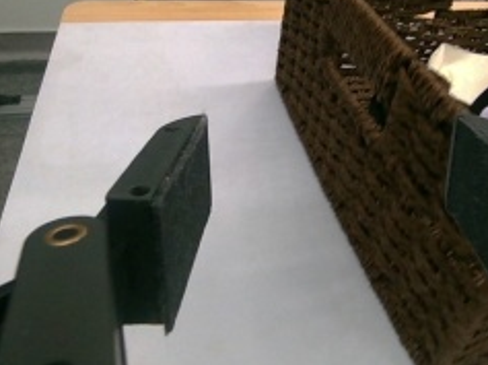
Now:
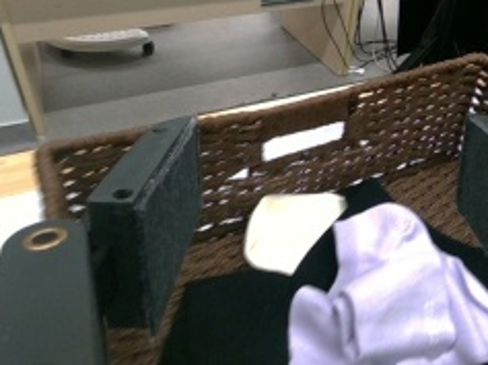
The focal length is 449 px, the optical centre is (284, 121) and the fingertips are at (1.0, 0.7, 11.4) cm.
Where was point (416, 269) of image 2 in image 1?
out of view
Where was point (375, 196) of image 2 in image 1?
out of view
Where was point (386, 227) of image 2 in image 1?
out of view
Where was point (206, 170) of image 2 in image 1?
[403, 0]
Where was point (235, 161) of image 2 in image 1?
[429, 0]
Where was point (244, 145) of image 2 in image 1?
out of view
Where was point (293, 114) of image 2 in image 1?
out of view
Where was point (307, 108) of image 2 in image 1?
out of view
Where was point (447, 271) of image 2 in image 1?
out of view
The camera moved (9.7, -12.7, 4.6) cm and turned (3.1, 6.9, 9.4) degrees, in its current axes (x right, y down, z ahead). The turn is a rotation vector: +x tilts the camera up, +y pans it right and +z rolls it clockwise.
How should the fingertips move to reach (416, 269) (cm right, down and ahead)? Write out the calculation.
Same point in image 1: out of view, so can't triangulate
Depth by eye ≈ 30.0 cm
Right of the camera = (x - centre x) * depth / focal length = (416 - 284) * 30.0 / 449 = 8.8 cm
Down from the camera = (y - centre y) * depth / focal length = (269 - 121) * 30.0 / 449 = 9.9 cm
From the fingertips = (right, down, depth) - fingertips = (8.8, 9.9, 30.0) - (1.0, 0.7, 11.4) = (7.8, 9.2, 18.6) cm
Between the fingers? no
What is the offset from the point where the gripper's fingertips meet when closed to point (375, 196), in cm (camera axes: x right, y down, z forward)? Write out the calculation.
Same point in image 1: out of view, so can't triangulate
Depth by eye ≈ 35.0 cm
Right of the camera = (x - centre x) * depth / focal length = (375 - 284) * 35.0 / 449 = 7.1 cm
Down from the camera = (y - centre y) * depth / focal length = (196 - 121) * 35.0 / 449 = 5.8 cm
From the fingertips = (right, down, depth) - fingertips = (7.1, 5.8, 35.0) - (1.0, 0.7, 11.4) = (6.1, 5.1, 23.6) cm
Between the fingers? no
